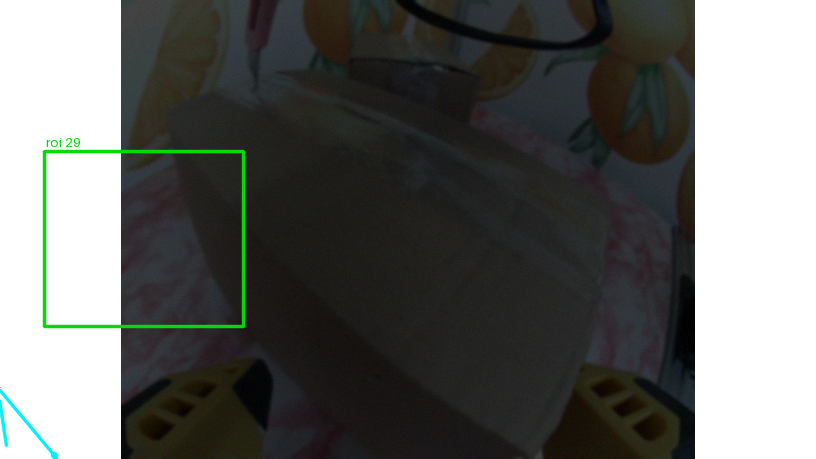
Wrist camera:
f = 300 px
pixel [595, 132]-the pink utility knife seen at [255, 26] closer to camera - the pink utility knife seen at [255, 26]
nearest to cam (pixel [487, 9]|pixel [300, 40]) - pixel [300, 40]
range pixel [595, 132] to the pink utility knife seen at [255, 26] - 69.8 cm
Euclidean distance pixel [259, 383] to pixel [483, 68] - 82.9 cm
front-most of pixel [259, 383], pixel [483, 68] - pixel [259, 383]
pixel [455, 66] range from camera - 25.9 cm
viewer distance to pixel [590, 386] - 6.7 cm
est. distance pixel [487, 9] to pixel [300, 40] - 48.7 cm
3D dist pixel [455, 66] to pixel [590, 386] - 28.2 cm
